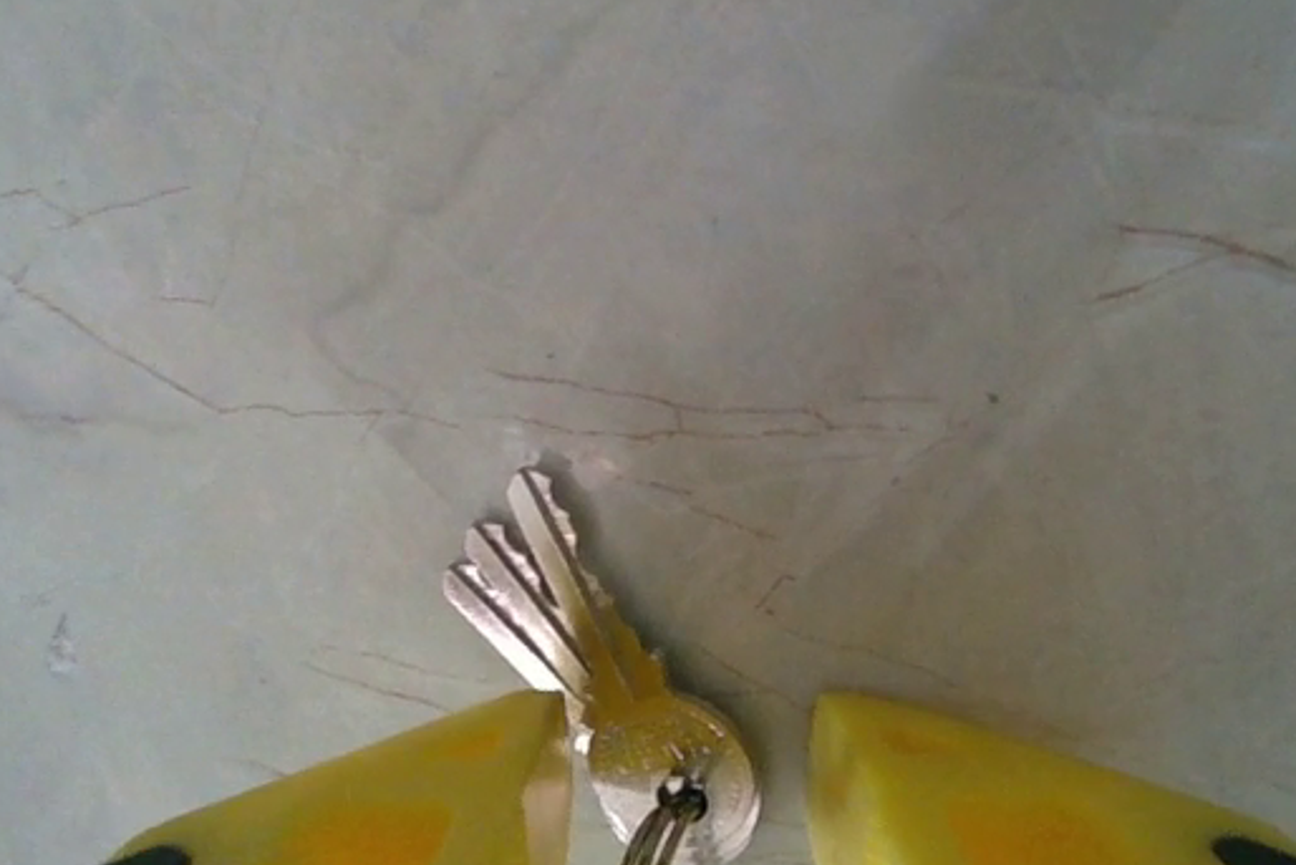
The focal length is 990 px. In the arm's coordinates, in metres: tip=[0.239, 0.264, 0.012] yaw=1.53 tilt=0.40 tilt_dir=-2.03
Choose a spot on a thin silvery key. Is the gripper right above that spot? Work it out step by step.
Thin silvery key: pixel (654, 742)
Going straight down, the gripper lands at: (696, 728)
Error right in the image ≈ -0.005 m
Error up in the image ≈ -0.002 m
Image right, in the arm's axes = (cos(yaw), sin(yaw)) = (cos(1.53), sin(1.53)) = (0.041, 0.999)
Image up, in the arm's axes = (-sin(yaw), cos(yaw)) = (-0.999, 0.041)
Move = error right · image right + error up · image up = -0.005 · (0.041, 0.999) + (-0.002) · (-0.999, 0.041) = (0.002, -0.005) m
New position = tip + move = (0.239, 0.264) + (0.002, -0.005) = (0.241, 0.259) m
Length of the move = √(0.002² + (-0.005)²) = 0.005 m
Lined up (within 0.02 m)? 0.005 < 0.02, so yes
